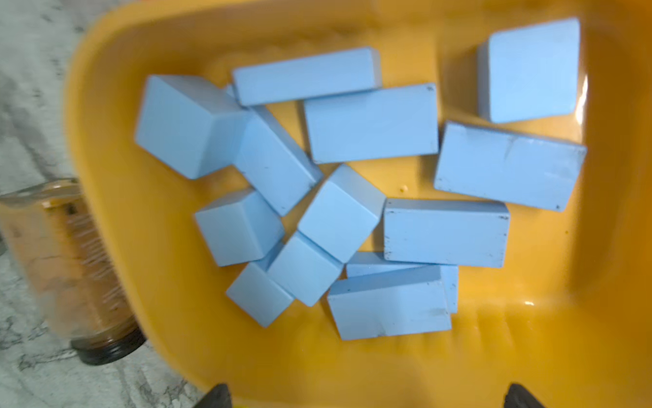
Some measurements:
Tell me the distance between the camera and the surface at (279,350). Roughly 18.3 cm
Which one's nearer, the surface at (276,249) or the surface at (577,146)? The surface at (577,146)
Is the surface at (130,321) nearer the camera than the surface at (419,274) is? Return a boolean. False
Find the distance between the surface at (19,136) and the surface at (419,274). Roughly 25.2 cm
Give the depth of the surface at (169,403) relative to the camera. Roughly 28.4 cm
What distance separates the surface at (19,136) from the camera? Roughly 22.3 cm
